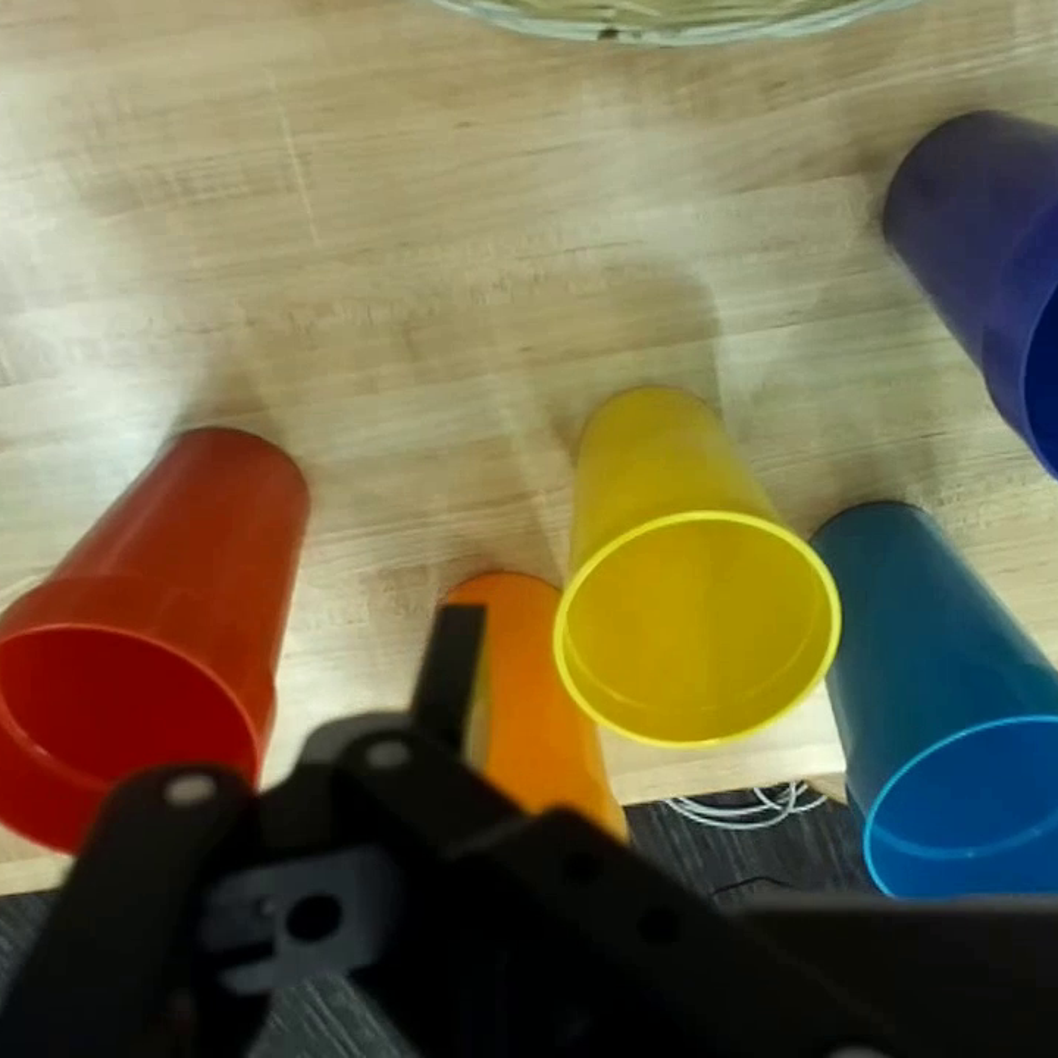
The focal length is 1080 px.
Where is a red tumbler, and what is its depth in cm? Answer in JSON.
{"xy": [193, 588], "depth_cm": 32.8}
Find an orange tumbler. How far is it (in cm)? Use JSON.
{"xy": [538, 720], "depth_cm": 36.7}
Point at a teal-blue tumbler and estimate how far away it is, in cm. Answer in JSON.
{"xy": [972, 706], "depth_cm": 32.5}
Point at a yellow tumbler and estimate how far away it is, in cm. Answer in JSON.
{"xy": [700, 625], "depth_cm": 37.9}
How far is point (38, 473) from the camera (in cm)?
42.6
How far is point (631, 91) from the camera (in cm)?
36.7
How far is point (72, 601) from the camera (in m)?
0.308
